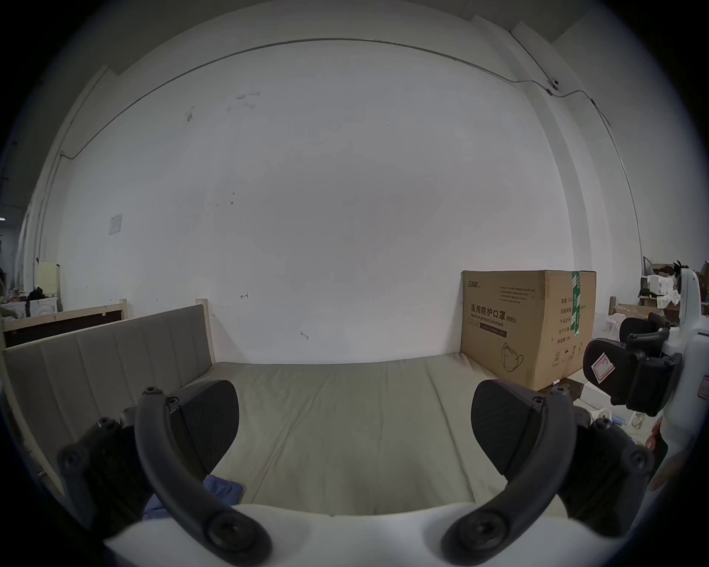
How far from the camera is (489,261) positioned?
3.787ft

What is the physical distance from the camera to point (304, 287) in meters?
1.086

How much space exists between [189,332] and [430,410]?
1.138 m

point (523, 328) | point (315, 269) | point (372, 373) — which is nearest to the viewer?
point (523, 328)

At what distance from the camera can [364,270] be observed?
110.7cm

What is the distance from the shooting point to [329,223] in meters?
1.080

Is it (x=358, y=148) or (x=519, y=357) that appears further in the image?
(x=358, y=148)

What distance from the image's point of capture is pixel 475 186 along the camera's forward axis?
3.668 feet

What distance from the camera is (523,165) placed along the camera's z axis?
1112mm

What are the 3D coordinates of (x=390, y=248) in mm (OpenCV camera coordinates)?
(194, -192, 1112)

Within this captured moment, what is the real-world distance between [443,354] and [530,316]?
61.0cm

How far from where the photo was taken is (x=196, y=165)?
0.986 meters

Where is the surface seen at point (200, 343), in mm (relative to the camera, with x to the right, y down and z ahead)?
(-835, 319, 912)

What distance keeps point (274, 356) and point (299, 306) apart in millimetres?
328

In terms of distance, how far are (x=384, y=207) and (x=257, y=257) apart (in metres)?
0.750

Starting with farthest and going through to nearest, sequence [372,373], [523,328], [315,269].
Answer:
1. [315,269]
2. [372,373]
3. [523,328]

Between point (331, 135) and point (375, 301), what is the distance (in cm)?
102.2

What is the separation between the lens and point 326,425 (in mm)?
575

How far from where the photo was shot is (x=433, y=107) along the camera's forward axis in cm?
106.9

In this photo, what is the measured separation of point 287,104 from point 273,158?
46.7 cm

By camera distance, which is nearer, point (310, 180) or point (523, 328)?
point (523, 328)

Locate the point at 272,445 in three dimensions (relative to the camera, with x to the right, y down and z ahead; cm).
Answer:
(-23.6, 46.3, 45.9)

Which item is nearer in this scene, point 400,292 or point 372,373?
point 372,373
